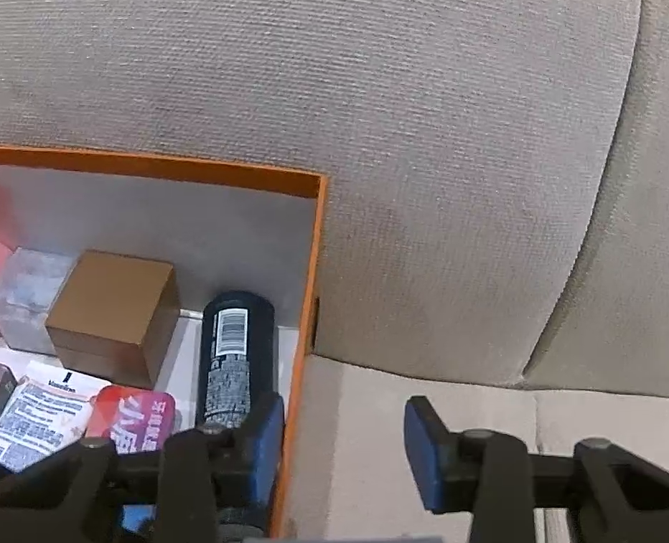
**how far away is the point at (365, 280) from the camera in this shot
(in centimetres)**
~30.2 cm

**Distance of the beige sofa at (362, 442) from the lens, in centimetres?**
~29.6 cm

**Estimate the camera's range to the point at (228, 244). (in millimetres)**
~280 mm

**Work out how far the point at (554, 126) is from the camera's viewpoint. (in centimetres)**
~24.5 cm

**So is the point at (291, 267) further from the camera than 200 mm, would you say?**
Yes

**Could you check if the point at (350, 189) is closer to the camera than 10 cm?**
No

